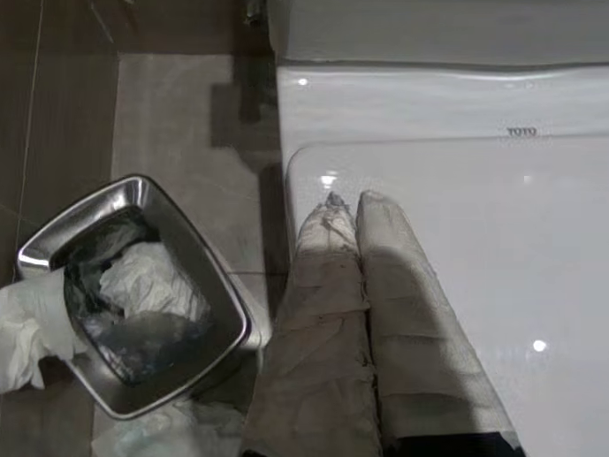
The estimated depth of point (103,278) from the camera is 26.8 inches.
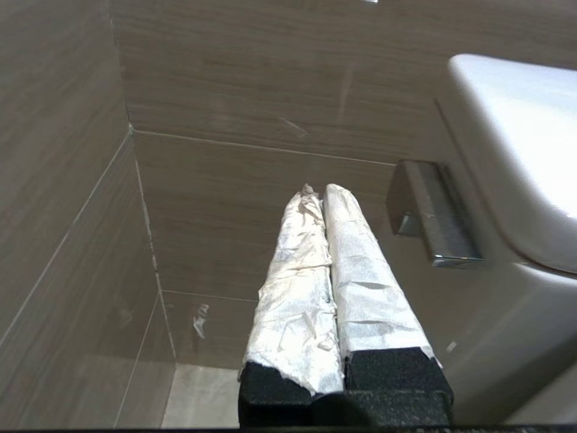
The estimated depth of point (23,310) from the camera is 10.0 inches.
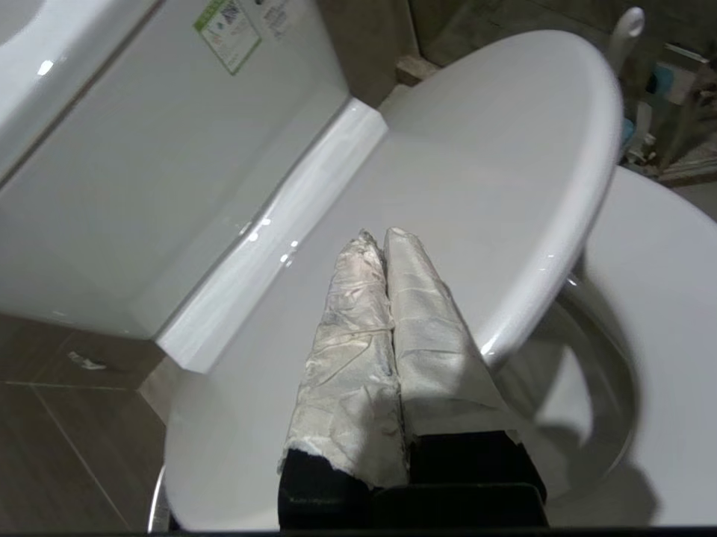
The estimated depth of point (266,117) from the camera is 20.2 inches.
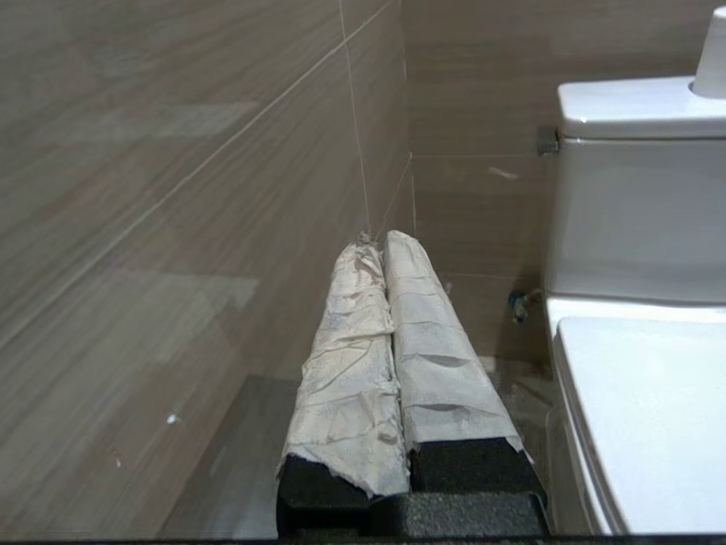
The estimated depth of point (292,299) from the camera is 18.7 inches.
